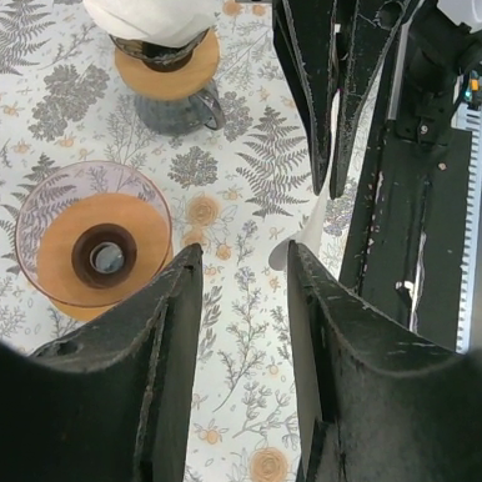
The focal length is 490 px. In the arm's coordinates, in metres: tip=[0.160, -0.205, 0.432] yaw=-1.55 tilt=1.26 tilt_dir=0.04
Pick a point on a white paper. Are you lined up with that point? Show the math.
White paper: at (137, 4)
Where the gripper would land if it went straight down: (261, 356)
Error right in the image ≈ -0.118 m
Error up in the image ≈ 0.320 m
Image right, in the arm's axes = (cos(yaw), sin(yaw)) = (cos(-1.55), sin(-1.55)) = (0.021, -1.000)
Image up, in the arm's axes = (-sin(yaw), cos(yaw)) = (1.000, 0.021)
Move = error right · image right + error up · image up = -0.118 · (0.021, -1.000) + 0.320 · (1.000, 0.021) = (0.318, 0.125) m
Target = tip + move = (0.160, -0.205) + (0.318, 0.125) = (0.478, -0.080) m
Distance to move = √(0.318² + 0.125²) = 0.342 m
Lined up (within 0.02 m)? 0.342 ≥ 0.02, so no
